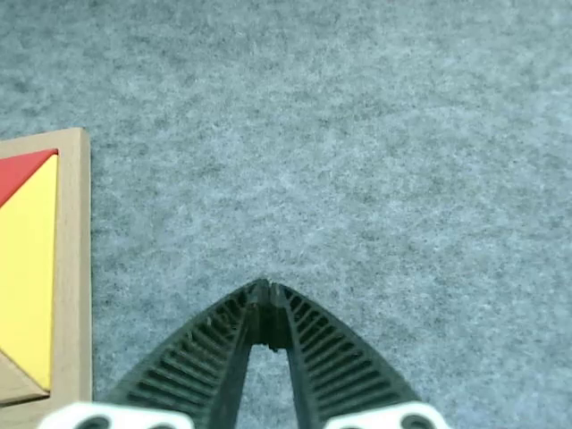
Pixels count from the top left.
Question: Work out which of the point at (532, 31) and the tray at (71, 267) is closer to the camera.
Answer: the tray at (71, 267)

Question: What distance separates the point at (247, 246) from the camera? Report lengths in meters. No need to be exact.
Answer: 0.16 m

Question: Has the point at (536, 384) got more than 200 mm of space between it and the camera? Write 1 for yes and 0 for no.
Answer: 0

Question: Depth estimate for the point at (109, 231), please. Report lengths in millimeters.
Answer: 168 mm

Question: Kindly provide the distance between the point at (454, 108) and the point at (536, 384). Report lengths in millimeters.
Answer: 115 mm

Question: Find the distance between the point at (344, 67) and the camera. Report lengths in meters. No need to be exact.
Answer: 0.19 m

